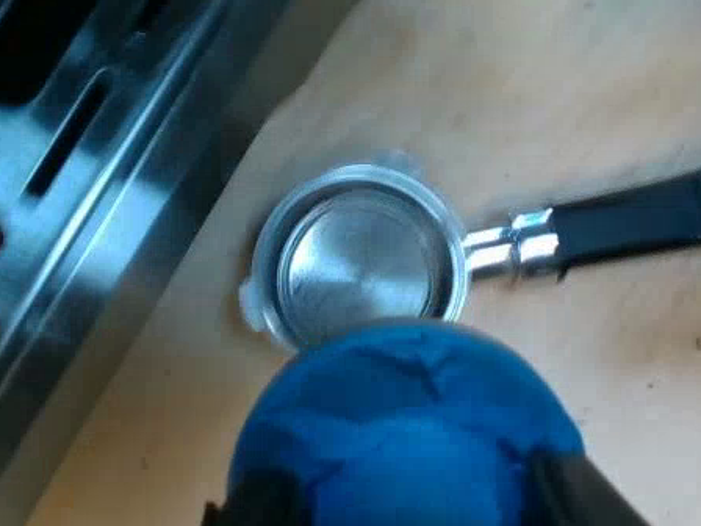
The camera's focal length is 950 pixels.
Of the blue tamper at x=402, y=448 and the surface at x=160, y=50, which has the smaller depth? the blue tamper at x=402, y=448
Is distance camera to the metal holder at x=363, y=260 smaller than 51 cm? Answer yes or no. yes
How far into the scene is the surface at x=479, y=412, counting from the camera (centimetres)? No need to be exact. ~12 cm
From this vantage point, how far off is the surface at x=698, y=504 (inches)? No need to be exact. ~12 in
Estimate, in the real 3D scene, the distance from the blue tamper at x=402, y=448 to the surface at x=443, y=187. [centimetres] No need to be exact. ~20 cm
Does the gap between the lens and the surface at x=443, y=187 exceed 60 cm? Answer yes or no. no
